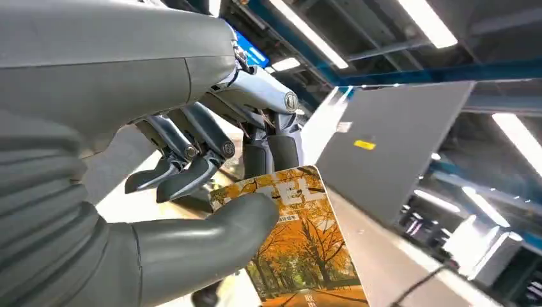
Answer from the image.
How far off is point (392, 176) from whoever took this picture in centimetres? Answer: 48.4 cm
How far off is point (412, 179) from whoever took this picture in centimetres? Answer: 44.0 cm
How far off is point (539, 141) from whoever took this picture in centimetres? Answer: 250.8 cm
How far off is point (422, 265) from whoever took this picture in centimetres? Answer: 40.2 cm
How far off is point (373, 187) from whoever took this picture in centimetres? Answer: 51.8 cm
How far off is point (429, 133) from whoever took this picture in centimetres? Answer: 44.4 cm
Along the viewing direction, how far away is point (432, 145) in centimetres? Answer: 43.1 cm
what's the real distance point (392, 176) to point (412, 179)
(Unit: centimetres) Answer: 4.6 cm
